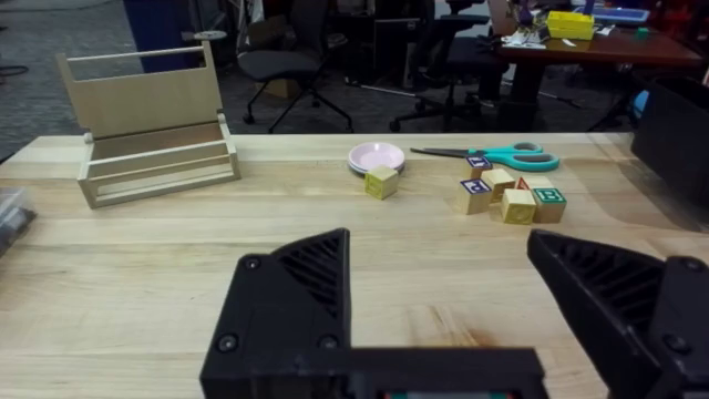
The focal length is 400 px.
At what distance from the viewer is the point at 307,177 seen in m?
0.560

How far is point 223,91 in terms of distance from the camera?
11.028 feet

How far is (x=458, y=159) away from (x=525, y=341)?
12.44 inches

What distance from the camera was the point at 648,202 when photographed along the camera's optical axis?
510mm

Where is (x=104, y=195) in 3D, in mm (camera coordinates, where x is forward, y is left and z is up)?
(508, 310, 10)

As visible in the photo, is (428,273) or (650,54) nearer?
(428,273)

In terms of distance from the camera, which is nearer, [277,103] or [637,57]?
[637,57]

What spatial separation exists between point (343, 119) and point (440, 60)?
35.68 inches

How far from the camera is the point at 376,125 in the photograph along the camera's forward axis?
9.159 ft

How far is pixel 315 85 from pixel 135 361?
10.997 ft

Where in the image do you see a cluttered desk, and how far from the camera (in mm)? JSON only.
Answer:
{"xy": [576, 45], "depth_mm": 1503}

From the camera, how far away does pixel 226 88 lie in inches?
135.21

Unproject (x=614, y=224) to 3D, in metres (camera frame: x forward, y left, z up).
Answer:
(0.472, -0.308, -0.024)

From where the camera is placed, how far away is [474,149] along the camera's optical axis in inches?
23.71

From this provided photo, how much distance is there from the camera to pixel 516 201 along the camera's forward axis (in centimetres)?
45.9

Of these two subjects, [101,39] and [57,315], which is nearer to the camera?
[57,315]

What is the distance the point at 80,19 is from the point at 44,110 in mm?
3103

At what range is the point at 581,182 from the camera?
1.796 ft
